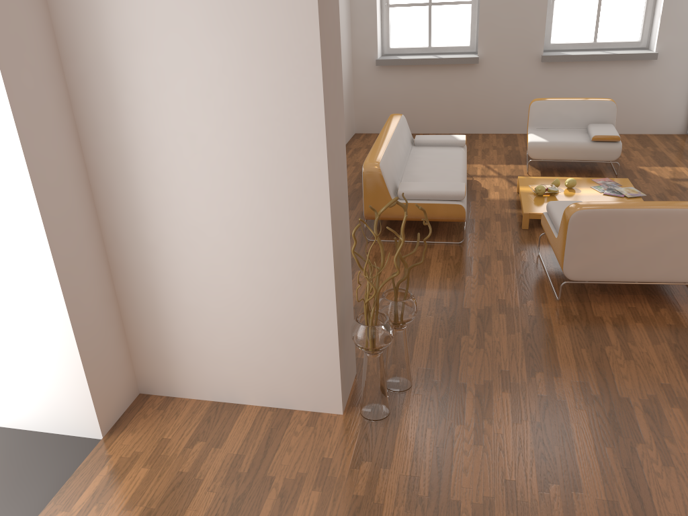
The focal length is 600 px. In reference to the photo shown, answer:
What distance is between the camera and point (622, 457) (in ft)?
8.60

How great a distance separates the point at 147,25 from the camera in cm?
235

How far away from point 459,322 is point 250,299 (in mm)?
1486

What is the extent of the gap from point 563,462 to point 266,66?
6.86 ft

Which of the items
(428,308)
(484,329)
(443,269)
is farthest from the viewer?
(443,269)

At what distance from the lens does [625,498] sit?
7.93 feet

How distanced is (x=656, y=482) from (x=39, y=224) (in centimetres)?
277

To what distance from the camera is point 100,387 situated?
286cm

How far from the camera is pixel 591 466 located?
8.47 ft

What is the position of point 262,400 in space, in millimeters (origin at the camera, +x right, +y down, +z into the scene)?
(-417, 729, 3044)

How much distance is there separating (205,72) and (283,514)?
181 cm

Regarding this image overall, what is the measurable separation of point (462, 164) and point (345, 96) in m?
2.68

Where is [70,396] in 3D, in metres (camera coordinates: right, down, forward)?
(-1.30, 0.65, 2.82)

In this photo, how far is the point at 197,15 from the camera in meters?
2.29

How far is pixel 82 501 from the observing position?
2.54 m

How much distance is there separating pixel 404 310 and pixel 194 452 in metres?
1.19

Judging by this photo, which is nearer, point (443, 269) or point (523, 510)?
point (523, 510)

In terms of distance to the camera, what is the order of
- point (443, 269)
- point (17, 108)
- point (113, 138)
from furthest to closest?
point (443, 269)
point (113, 138)
point (17, 108)

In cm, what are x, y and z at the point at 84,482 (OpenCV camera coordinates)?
(-115, 99, 264)

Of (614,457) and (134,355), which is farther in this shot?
(134,355)

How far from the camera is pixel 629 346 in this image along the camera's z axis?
3388 mm

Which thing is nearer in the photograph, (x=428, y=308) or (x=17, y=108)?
(x=17, y=108)

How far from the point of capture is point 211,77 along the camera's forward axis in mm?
2380
